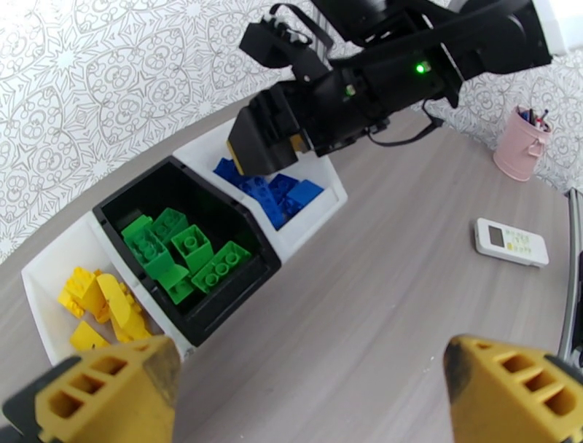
If I'm looking through this camera, how far away is the pink cup located at <520, 143>? I need it in metres.
About 0.42 m
Determine whether the spot at pixel <385, 404> is positioned farther from the camera than the green legos located at <186, 252>.
No
How far back is the spot at pixel <238, 65> relative to the spot at pixel <336, 73>, as seen by the camera? I need it in metres.
About 0.37 m
what is distance between the green legos located at <186, 252> and the pink cup located at <520, 143>
I need it in metres.
About 0.55 m
Assess if the spot at pixel <131, 198> is at a larger distance from the camera than the spot at pixel <409, 412>.
Yes
Does the spot at pixel <398, 302> lie farther from the camera than the spot at pixel <447, 78>?
Yes
Find the depth of the black bin located at <233, 288>. I need it in metres.
About 0.27 m
